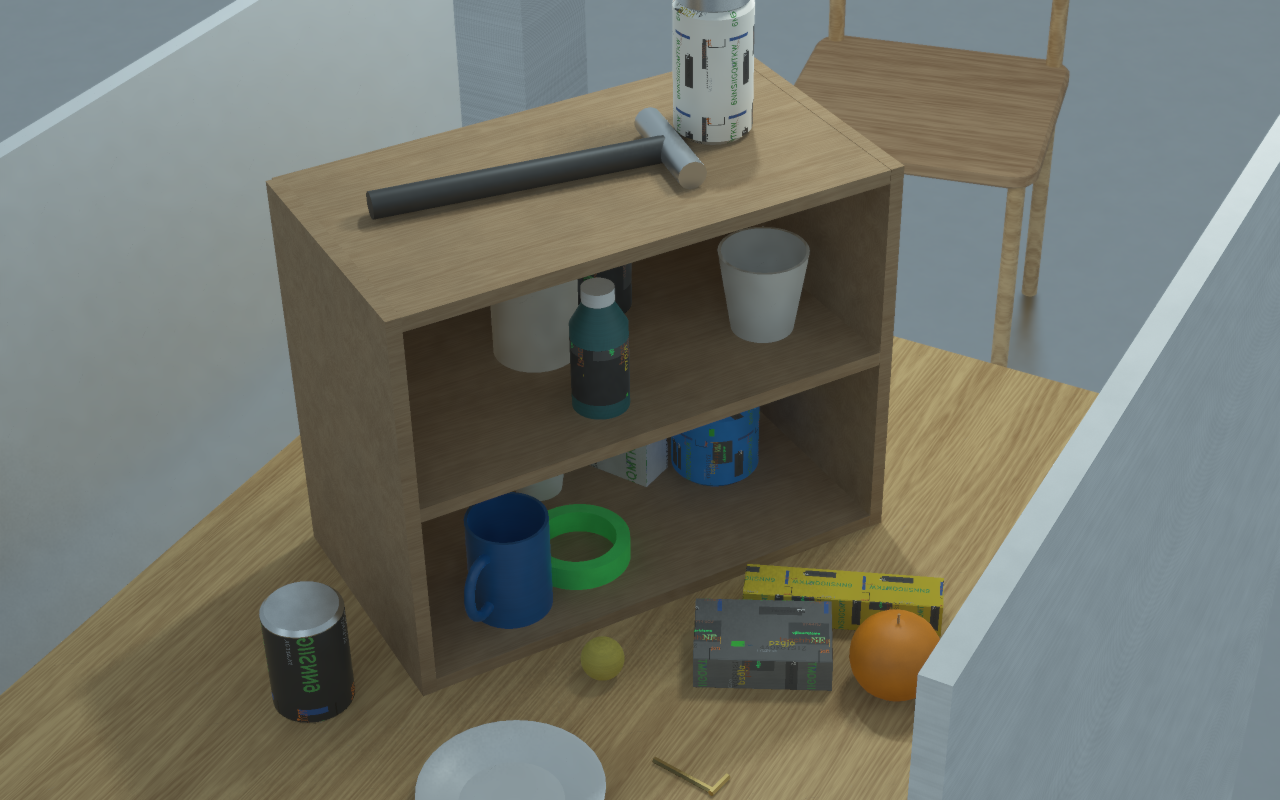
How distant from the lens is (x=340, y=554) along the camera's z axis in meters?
2.005

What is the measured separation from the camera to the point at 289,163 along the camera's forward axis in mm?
2236

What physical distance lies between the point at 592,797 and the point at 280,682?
0.300 m

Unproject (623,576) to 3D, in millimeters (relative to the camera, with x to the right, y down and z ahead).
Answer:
(-16, 169, 2000)

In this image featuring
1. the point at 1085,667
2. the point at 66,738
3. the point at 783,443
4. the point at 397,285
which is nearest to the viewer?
the point at 1085,667

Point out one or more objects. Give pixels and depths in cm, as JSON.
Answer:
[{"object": "box", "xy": [848, 592], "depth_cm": 194.1}, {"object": "ball", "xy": [602, 658], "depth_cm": 187.7}]

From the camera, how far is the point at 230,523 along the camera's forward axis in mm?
2098

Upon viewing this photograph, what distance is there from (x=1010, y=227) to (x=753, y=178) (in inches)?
61.23

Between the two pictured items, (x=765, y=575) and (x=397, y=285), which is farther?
(x=765, y=575)

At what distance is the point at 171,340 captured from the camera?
2.139 meters

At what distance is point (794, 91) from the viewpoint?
1.971 meters

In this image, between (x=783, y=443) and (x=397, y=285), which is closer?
(x=397, y=285)

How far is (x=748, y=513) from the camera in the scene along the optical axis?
2.076 meters

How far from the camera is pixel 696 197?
1811 mm

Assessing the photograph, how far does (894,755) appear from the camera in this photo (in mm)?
1819

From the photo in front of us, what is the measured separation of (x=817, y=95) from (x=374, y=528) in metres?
1.807

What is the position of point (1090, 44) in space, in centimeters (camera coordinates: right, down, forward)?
(100.6, -79.4, 465.9)

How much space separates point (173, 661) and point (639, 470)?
1.625 feet
